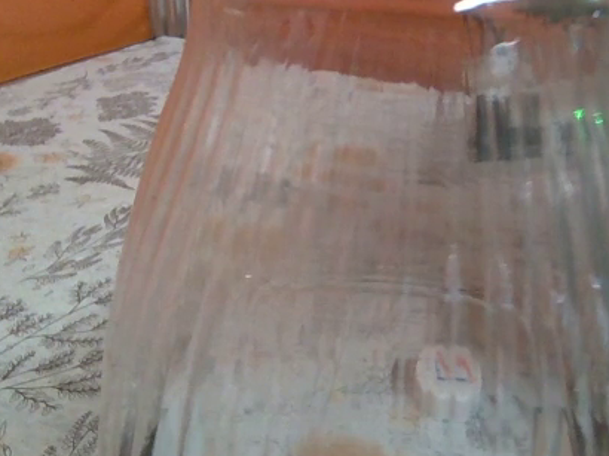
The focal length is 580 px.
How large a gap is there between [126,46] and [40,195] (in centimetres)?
41.4

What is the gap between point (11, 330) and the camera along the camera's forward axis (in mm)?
271

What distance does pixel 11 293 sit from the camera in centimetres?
29.4

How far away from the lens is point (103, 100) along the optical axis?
20.86 inches

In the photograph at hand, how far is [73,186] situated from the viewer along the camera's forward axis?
0.391m

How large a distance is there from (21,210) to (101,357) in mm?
150

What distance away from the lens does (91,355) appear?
257 millimetres

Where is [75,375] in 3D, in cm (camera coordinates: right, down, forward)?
(-9.4, 6.1, 24.7)

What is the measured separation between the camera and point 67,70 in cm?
60.1

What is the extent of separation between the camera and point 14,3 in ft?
1.973

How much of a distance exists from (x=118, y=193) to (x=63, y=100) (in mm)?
192

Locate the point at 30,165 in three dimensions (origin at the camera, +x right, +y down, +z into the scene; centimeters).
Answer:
(-18.7, -4.3, 41.5)

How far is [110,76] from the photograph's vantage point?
588 millimetres

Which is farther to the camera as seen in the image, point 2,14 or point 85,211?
point 2,14

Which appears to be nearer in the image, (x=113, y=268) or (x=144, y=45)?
(x=113, y=268)

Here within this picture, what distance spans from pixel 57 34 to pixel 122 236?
41.2 cm

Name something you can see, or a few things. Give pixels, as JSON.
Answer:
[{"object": "clear bottle", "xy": [389, 256]}]

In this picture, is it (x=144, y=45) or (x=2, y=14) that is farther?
(x=144, y=45)
